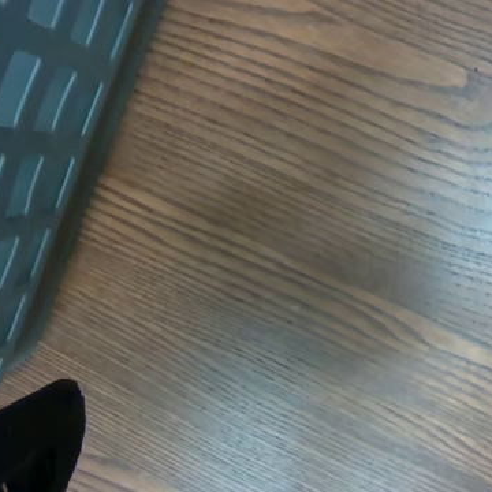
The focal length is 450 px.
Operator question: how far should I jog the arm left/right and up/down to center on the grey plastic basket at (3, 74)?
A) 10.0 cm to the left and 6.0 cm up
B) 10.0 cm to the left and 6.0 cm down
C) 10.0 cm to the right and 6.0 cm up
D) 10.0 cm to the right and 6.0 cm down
A
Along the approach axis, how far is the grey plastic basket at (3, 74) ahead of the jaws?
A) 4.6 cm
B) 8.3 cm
B
